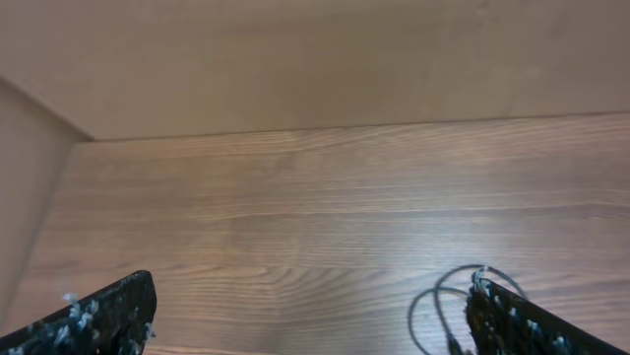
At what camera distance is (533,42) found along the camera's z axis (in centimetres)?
40.5

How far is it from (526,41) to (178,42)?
45.8 centimetres

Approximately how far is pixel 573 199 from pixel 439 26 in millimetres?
333

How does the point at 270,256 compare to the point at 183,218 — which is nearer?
the point at 270,256

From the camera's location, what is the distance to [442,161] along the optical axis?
21.17 inches

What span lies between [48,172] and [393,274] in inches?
28.10

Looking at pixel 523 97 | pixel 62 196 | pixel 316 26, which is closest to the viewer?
pixel 316 26

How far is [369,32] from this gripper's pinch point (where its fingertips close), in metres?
0.383

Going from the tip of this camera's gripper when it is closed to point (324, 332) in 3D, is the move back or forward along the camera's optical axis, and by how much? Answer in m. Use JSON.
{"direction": "forward", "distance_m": 0.369}

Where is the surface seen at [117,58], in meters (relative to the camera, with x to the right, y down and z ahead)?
(-0.294, -0.176, 0.469)

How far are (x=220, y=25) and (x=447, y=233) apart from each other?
0.435 m

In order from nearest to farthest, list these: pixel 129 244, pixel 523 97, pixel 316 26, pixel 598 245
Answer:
pixel 316 26 → pixel 598 245 → pixel 523 97 → pixel 129 244

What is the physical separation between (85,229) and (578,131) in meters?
0.893

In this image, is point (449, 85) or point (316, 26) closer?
point (316, 26)

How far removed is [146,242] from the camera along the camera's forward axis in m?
0.573

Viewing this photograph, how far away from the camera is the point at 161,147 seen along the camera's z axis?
2.149 ft

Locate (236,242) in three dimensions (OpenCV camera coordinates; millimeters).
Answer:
(-135, 109, 544)

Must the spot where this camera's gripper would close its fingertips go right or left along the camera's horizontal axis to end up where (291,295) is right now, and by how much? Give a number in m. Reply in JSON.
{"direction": "left", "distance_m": 0.037}

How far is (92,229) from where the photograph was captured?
60.5cm

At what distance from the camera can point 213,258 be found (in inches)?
21.22

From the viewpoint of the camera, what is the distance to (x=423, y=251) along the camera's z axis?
1.591 feet

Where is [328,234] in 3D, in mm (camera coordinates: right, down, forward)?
(19, 91, 522)

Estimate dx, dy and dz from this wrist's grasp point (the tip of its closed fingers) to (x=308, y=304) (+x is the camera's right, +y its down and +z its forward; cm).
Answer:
(-1.1, 15.7, 38.8)

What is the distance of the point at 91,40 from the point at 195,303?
416mm

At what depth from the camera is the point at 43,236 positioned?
0.618 m

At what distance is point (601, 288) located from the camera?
0.426 metres

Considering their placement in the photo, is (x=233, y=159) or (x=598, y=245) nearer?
(x=598, y=245)
